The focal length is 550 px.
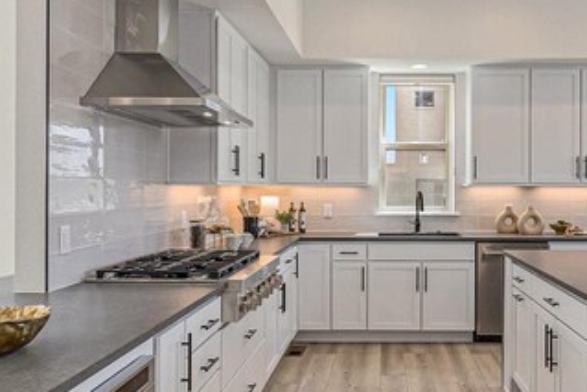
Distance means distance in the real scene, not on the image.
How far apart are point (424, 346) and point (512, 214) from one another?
1474 millimetres

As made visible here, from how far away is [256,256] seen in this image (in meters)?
3.32

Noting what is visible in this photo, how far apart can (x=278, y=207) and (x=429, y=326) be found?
6.07 ft

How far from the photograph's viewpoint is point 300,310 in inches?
188

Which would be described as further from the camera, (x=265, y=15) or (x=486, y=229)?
(x=486, y=229)

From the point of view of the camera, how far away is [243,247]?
3588 mm

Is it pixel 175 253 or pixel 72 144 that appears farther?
pixel 175 253

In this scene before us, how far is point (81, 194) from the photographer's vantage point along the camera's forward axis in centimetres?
262

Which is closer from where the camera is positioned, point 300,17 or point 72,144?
point 72,144

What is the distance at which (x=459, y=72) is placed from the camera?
5.11m

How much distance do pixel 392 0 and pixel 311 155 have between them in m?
1.51

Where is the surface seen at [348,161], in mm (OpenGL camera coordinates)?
(526, 318, -5037)

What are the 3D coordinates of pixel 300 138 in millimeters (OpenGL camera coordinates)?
(100, 515, -5100)

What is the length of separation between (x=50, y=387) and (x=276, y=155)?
3.96 m

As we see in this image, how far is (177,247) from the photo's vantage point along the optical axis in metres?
3.75

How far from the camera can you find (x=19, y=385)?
128 centimetres

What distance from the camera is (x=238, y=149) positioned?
409cm

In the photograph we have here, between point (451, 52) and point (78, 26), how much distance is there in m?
2.97

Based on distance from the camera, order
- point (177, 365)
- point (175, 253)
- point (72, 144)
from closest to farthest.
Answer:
point (177, 365) → point (72, 144) → point (175, 253)

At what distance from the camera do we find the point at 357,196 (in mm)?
5358

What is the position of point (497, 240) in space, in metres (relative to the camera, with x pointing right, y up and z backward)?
(1.75, -0.38, -4.48)

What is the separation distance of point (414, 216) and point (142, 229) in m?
2.80

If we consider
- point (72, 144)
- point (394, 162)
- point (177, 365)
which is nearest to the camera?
point (177, 365)
